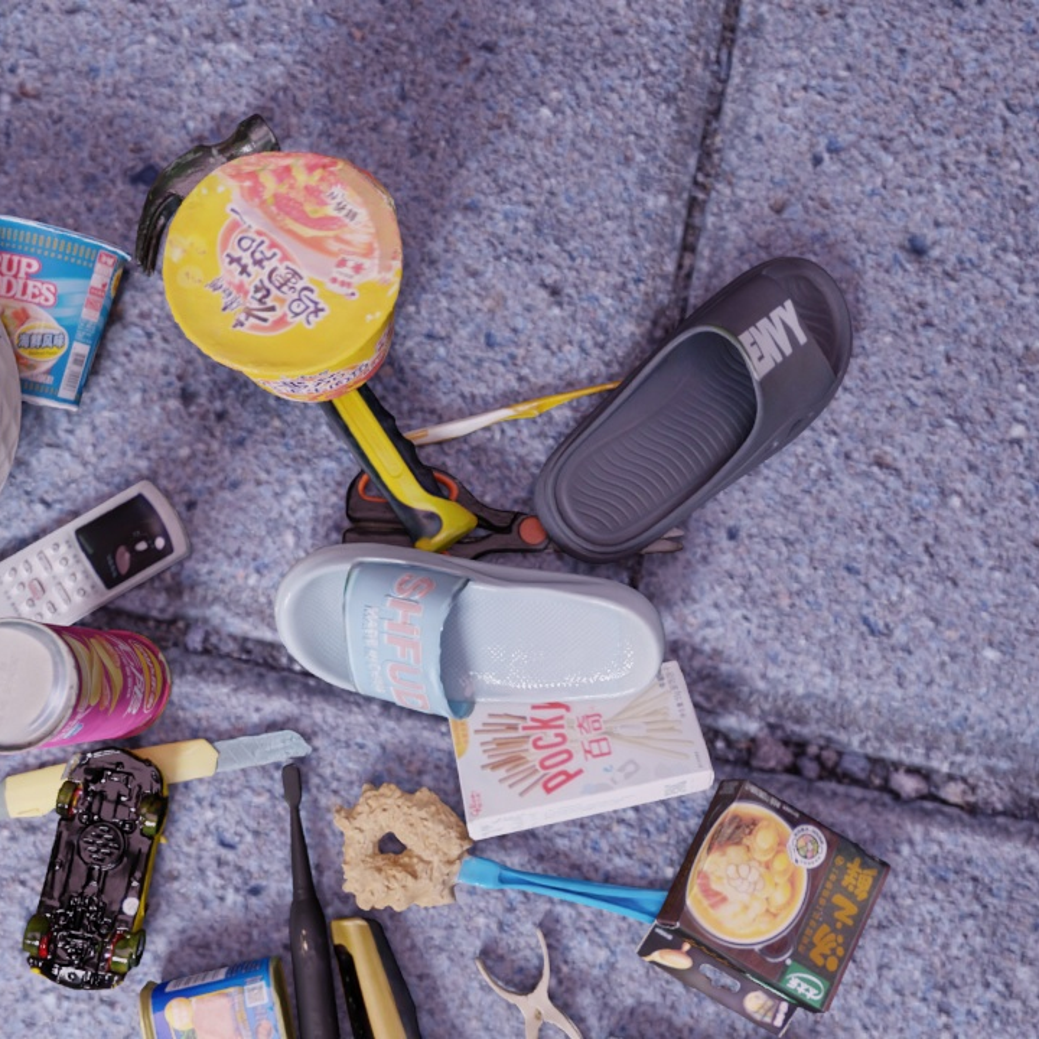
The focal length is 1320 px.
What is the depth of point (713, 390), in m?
0.82
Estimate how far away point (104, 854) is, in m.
0.81
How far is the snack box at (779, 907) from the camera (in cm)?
83.7
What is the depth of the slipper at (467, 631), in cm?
82.2
